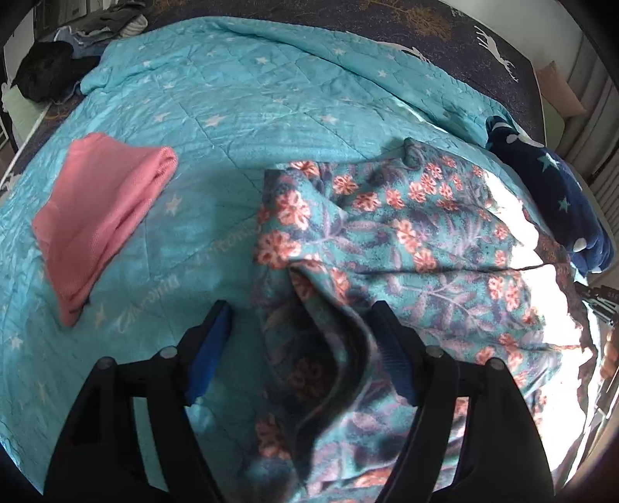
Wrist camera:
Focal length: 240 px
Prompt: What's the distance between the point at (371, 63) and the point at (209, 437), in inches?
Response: approximately 25.4 in

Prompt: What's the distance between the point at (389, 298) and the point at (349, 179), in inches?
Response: approximately 3.5 in

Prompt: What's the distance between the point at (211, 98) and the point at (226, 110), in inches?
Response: approximately 2.6 in

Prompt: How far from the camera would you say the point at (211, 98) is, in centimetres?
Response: approximately 26.5 cm

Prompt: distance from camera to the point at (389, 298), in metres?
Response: approximately 0.115 m

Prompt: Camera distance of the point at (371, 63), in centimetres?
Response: approximately 41.6 cm

